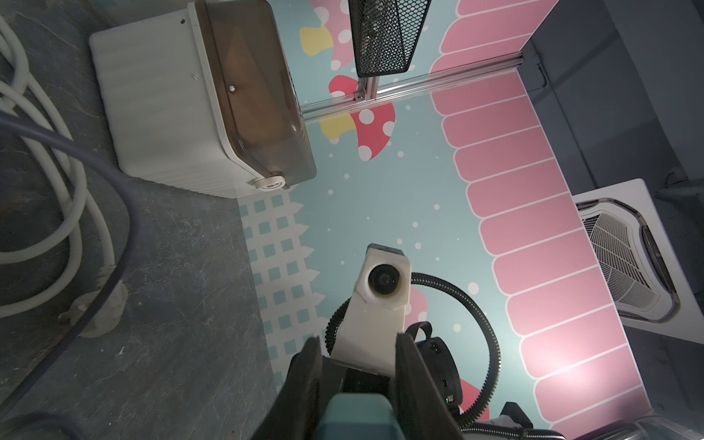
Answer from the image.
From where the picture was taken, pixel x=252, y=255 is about 66.0 cm away.
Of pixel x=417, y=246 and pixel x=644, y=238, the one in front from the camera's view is pixel x=417, y=246.
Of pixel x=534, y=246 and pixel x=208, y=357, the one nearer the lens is pixel x=208, y=357.
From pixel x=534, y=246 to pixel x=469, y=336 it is 30.0 cm.
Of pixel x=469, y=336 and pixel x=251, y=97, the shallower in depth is pixel x=251, y=97.
